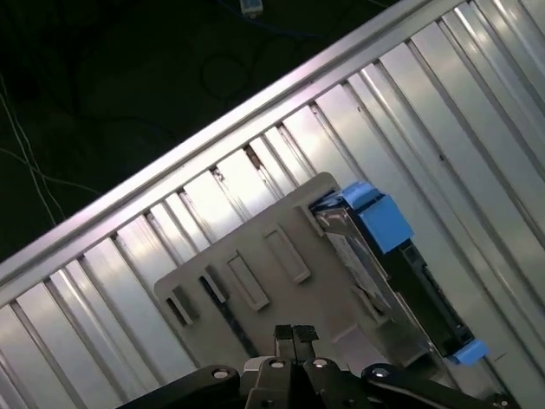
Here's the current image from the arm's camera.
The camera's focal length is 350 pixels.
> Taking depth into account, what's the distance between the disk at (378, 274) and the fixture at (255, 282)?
approximately 148 millimetres
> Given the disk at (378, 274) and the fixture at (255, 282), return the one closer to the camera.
the disk
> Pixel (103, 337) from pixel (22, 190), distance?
approximately 1066 millimetres
